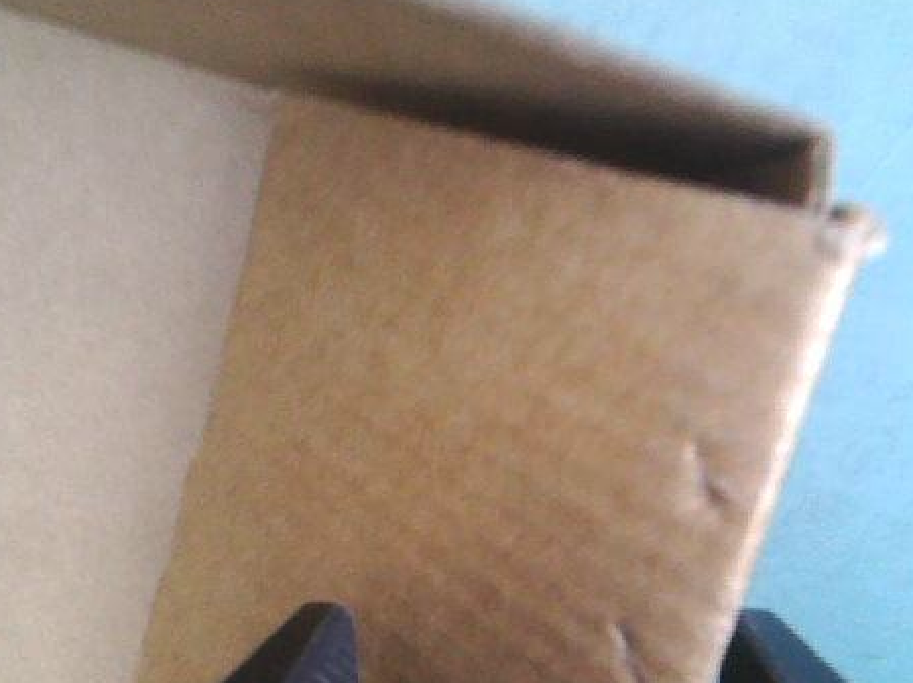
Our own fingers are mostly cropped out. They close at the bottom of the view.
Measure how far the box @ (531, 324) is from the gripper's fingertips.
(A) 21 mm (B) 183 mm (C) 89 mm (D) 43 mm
D
